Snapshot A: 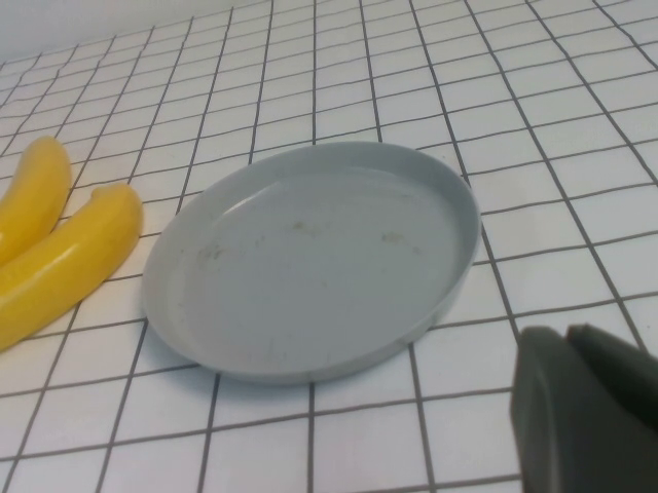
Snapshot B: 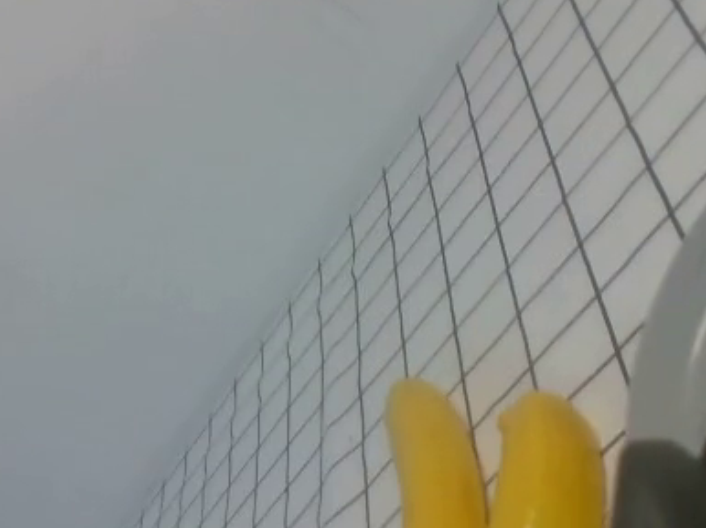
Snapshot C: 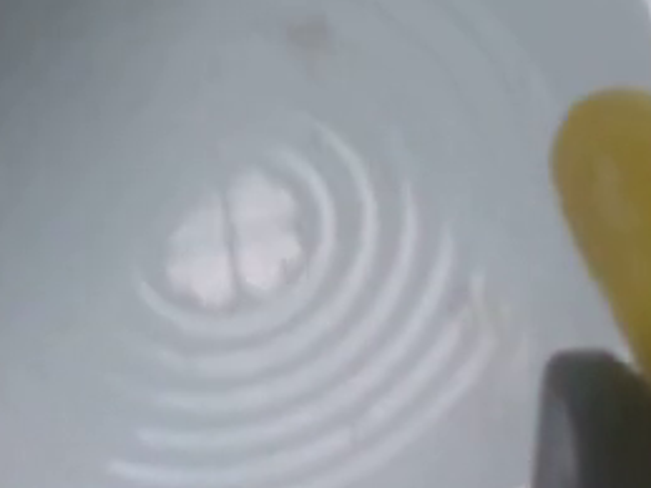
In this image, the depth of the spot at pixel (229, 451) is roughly 251 mm.
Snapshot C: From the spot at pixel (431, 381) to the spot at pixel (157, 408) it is 47 mm.
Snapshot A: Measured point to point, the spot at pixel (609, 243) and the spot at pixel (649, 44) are 220 mm apart.
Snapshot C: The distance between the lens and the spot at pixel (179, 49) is 230 mm.
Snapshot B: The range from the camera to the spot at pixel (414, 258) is 720 mm.
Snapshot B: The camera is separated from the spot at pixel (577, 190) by 567 mm.
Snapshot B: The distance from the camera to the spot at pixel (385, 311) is 727 mm.
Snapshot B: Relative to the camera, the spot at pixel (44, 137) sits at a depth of 793 mm.
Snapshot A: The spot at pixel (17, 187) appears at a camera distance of 445 mm.
